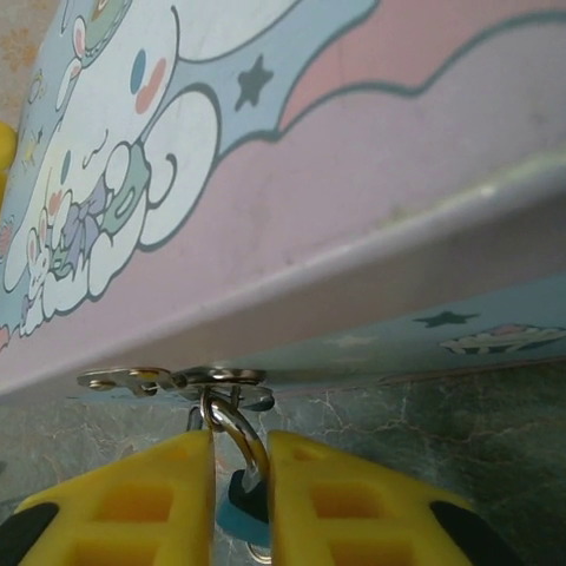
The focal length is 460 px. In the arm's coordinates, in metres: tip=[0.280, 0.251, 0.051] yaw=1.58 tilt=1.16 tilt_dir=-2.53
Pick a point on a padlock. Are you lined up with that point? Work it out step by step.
Padlock: pixel (237, 506)
Where the gripper would land, going straight down: (242, 452)
Gap right in the image: about -0.010 m
Gap up in the image: about -0.011 m
Image right, in the arm's axes = (cos(yaw), sin(yaw)) = (cos(1.58), sin(1.58)) = (-0.009, 1.000)
Image up, in the arm's axes = (-sin(yaw), cos(yaw)) = (-1.000, -0.009)
Move = gap right * image right + gap up * image up = -0.010 * (-0.009, 1.000) + (-0.011) * (-1.000, -0.009) = (0.011, -0.010) m
Goal = tip + move = (0.280, 0.251) + (0.011, -0.010) = (0.291, 0.241) m
Distance to move = sqrt(0.011^2 + (-0.010)^2) = 0.015 m
Lined up (within 0.02 m)? 0.015 < 0.02, so yes
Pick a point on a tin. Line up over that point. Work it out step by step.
Tin: pixel (389, 176)
Where the gripper would land, going straight down: (242, 452)
Gap right in the image: about 0.063 m
Gap up in the image: about 0.014 m
Image right, in the arm's axes = (cos(yaw), sin(yaw)) = (cos(1.58), sin(1.58)) = (-0.009, 1.000)
Image up, in the arm's axes = (-sin(yaw), cos(yaw)) = (-1.000, -0.009)
Move = gap right * image right + gap up * image up = 0.063 * (-0.009, 1.000) + 0.014 * (-1.000, -0.009) = (-0.015, 0.063) m
Goal = tip + move = (0.280, 0.251) + (-0.015, 0.063) = (0.265, 0.314) m
Distance to move = sqrt((-0.015)^2 + 0.063^2) = 0.065 m
Lined up before moving (within 0.02 m)? 0.065 >= 0.02, so no
